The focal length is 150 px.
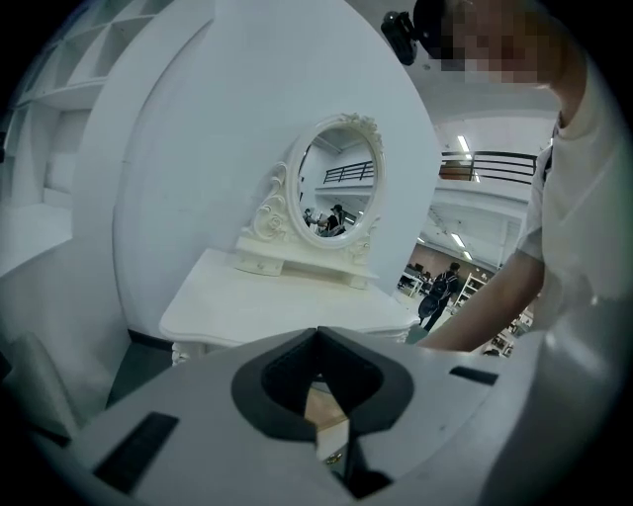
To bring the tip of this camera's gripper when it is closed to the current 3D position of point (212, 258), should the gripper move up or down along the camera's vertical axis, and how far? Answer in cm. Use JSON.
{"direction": "up", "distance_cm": 3.5}

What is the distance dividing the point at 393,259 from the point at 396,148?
752 millimetres

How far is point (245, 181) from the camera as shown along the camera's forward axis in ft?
1.777

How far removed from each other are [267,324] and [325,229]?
1.852 ft

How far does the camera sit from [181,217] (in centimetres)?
48.1

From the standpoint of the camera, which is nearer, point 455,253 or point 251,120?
point 251,120

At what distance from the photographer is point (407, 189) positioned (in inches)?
34.53

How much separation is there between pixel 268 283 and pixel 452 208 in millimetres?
3734

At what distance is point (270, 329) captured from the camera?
303mm

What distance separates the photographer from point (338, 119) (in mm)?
535

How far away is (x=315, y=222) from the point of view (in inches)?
28.77

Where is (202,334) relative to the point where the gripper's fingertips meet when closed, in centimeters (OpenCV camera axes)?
(-21.5, 9.5, 10.5)

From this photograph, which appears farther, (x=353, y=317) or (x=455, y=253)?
(x=455, y=253)

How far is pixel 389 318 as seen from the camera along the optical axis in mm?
548

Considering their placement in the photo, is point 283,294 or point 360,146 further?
point 360,146

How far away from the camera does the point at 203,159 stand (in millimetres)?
445

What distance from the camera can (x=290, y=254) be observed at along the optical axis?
0.596 m

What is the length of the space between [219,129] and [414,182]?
1180 millimetres

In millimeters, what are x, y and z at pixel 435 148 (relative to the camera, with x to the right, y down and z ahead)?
(1015, -890, 905)

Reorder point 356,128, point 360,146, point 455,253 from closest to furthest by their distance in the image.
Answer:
point 356,128
point 360,146
point 455,253

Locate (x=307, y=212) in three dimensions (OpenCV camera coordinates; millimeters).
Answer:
(-41, -194, 696)

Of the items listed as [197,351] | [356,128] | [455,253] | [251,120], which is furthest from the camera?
[455,253]

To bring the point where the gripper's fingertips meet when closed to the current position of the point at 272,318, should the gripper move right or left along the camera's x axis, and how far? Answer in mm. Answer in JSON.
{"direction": "left", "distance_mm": 113}

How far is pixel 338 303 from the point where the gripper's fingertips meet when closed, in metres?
0.452

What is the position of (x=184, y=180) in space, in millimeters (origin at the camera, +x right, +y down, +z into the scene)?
(-516, -289, 441)

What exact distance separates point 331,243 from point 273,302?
1.463 ft

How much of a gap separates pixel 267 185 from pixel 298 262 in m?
0.346
